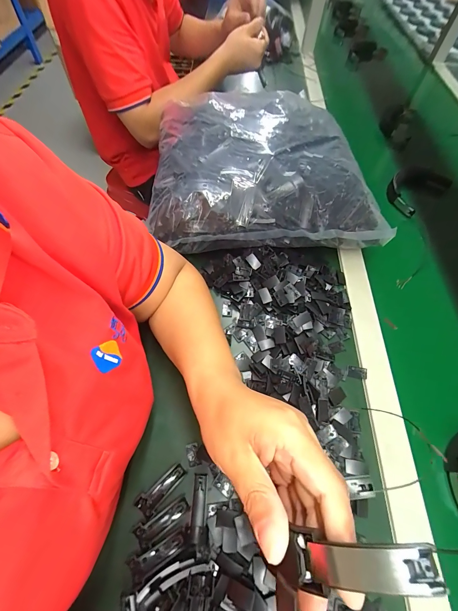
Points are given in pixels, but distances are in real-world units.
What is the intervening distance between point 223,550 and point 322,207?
43.8 cm

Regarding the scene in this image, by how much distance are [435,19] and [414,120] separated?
93.8 centimetres

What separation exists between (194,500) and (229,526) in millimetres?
44

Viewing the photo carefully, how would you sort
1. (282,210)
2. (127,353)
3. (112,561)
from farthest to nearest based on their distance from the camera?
1. (282,210)
2. (112,561)
3. (127,353)

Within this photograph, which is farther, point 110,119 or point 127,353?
point 110,119

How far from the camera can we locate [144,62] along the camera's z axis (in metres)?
0.597

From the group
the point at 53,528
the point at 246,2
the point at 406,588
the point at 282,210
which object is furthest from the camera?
the point at 246,2

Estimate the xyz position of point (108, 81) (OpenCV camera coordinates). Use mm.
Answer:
(-251, -466, 575)

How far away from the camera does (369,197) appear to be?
0.421 meters

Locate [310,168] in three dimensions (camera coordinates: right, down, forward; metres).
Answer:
(0.118, -0.197, 0.399)

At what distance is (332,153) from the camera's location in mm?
411

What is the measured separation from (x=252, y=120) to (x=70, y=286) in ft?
1.224

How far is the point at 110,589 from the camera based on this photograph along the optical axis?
272 millimetres

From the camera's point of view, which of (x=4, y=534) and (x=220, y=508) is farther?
(x=220, y=508)

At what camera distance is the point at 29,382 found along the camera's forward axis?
0.165m

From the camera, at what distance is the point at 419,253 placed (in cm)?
50.7

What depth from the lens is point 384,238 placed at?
0.444 m

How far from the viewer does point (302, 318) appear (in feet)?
1.328

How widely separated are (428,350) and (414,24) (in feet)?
5.250

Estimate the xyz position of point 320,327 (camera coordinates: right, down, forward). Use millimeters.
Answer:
(135, 32, 408)

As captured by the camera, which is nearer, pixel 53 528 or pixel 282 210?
pixel 53 528

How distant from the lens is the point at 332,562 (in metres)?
0.129

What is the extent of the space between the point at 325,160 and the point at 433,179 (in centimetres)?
36.3
